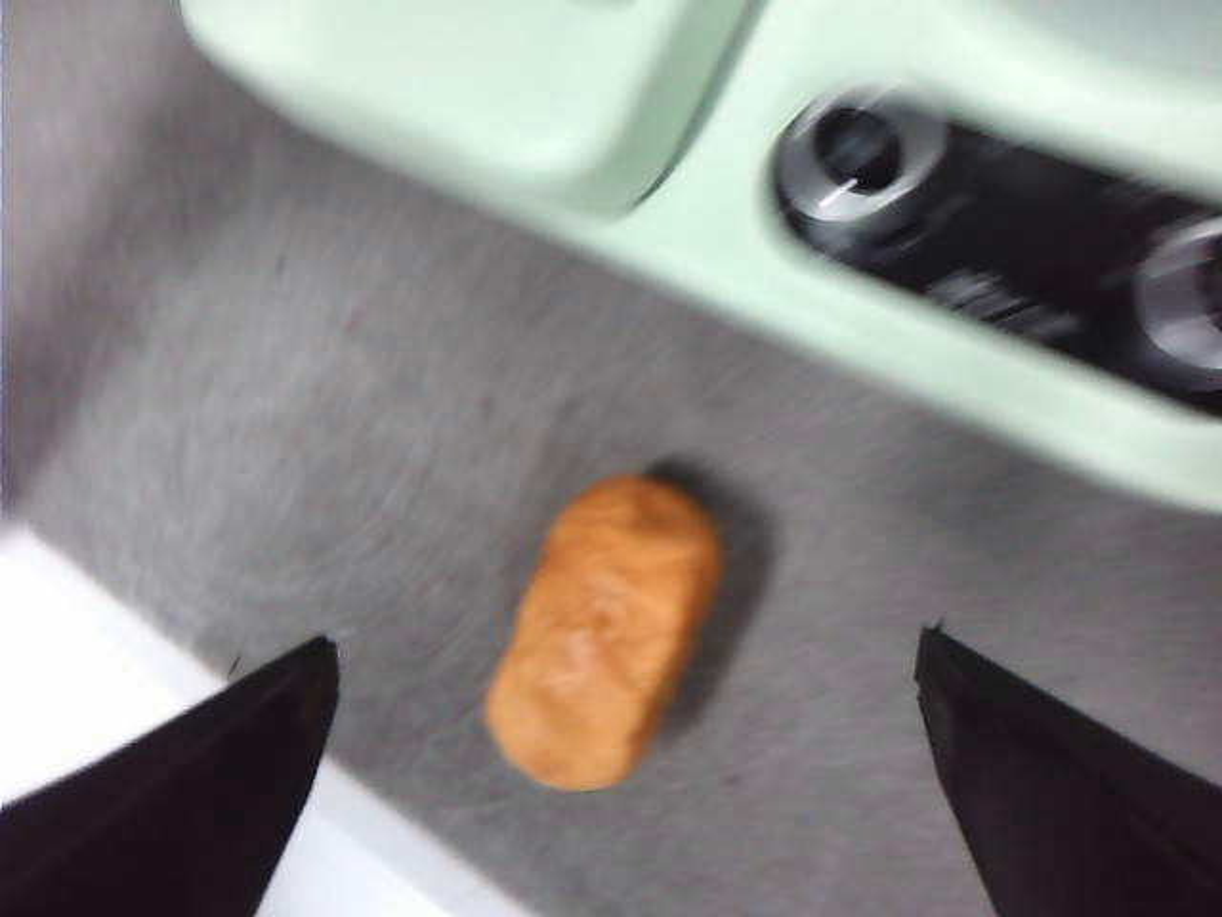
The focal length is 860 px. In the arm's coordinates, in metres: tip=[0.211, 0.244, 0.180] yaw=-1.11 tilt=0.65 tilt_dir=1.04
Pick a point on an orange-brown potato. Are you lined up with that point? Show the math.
Orange-brown potato: pixel (617, 597)
Going straight down, the gripper lands at: (817, 628)
Offset right in the picture: about -0.047 m
Offset up in the picture: about 0.008 m
Picture right, in the arm's axes = (cos(yaw), sin(yaw)) = (cos(-1.11), sin(-1.11)) = (0.445, -0.896)
Picture up, in the arm's axes = (-sin(yaw), cos(yaw)) = (0.896, 0.445)
Move = offset right * picture right + offset up * picture up = -0.047 * (0.445, -0.896) + 0.008 * (0.896, 0.445) = (-0.014, 0.046) m
Goal = tip + move = (0.211, 0.244) + (-0.014, 0.046) = (0.197, 0.290) m
Distance to move = sqrt((-0.014)^2 + 0.046^2) = 0.048 m
Lined up (within 0.02 m)? 0.048 >= 0.02, so no
